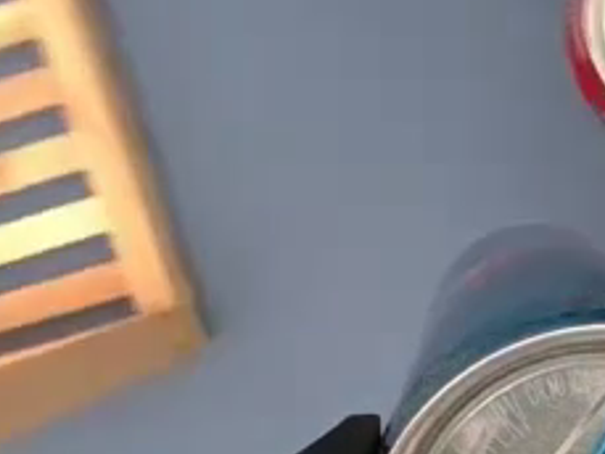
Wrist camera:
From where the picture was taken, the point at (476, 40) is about 32.4 cm away.
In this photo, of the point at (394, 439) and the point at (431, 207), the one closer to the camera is the point at (394, 439).
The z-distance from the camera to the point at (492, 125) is 32.4 cm.
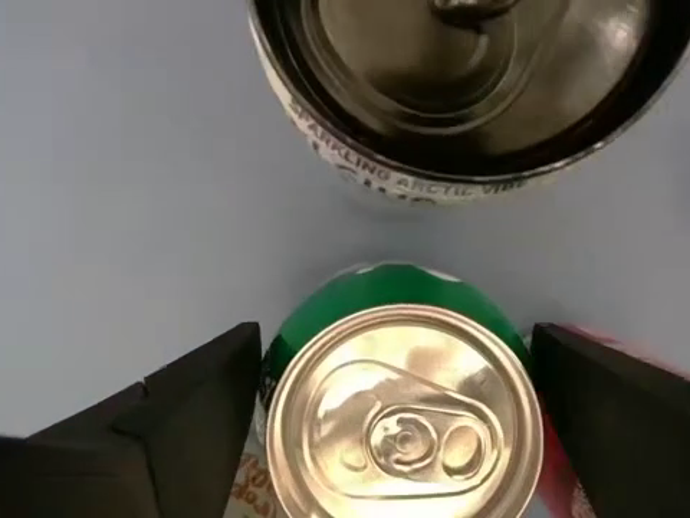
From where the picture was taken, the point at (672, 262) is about 20.6 cm away.
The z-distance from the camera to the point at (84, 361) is 21.8 cm.
